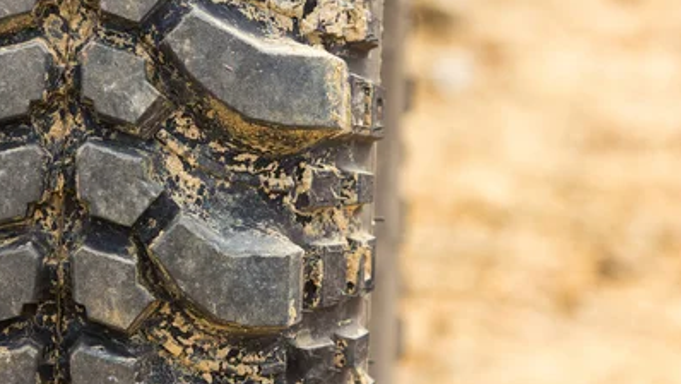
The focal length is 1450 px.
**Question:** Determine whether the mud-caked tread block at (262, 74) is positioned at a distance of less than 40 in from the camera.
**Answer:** Yep.

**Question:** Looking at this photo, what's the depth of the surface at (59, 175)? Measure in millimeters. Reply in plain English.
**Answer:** The surface at (59, 175) sits 656 mm from the camera.

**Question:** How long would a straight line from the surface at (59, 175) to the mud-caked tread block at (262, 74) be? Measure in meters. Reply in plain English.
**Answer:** The mud-caked tread block at (262, 74) lies at a distance from the surface at (59, 175) of about 0.103 m.

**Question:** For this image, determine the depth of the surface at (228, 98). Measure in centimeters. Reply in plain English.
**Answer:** The distance between the lens and the surface at (228, 98) is 64.8 cm.

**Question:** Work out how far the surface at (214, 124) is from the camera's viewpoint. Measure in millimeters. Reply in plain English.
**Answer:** The surface at (214, 124) sits 661 mm from the camera.

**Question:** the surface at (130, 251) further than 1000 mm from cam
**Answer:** Nope.

